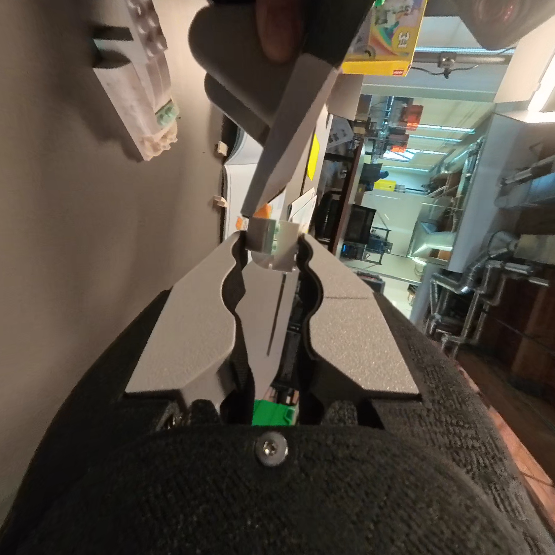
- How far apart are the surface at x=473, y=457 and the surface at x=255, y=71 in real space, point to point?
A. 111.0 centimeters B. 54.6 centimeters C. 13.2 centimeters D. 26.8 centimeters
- C. 13.2 centimeters
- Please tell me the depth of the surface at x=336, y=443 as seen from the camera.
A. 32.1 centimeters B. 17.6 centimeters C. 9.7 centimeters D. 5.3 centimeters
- D. 5.3 centimeters
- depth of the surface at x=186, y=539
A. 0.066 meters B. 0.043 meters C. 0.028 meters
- B. 0.043 meters
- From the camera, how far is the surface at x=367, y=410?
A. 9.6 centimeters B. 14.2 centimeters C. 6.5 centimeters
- C. 6.5 centimeters
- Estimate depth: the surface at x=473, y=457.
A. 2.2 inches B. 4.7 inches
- A. 2.2 inches
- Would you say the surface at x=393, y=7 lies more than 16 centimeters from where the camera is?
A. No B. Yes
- B. Yes
